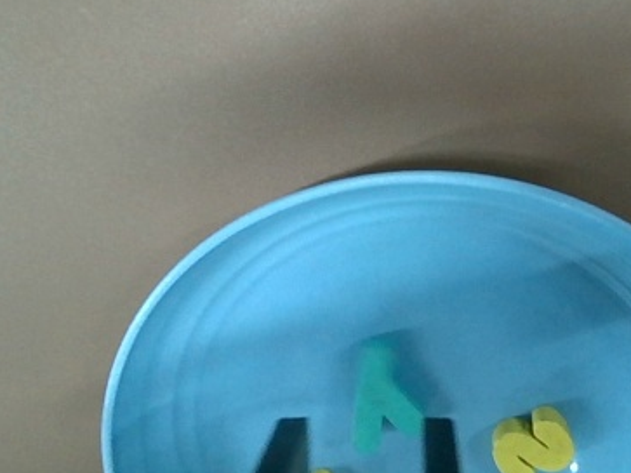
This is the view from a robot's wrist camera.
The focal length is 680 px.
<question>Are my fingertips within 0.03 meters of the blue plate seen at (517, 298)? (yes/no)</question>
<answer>No.</answer>
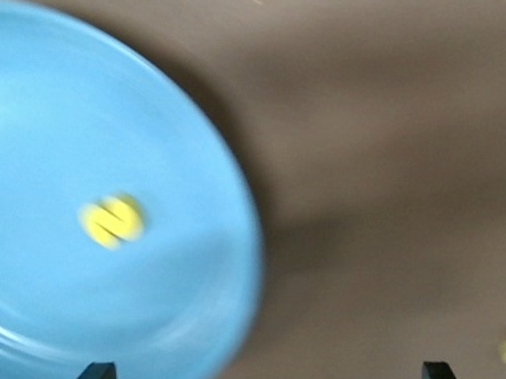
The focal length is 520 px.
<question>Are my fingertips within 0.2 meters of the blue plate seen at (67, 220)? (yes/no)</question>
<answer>Yes.</answer>
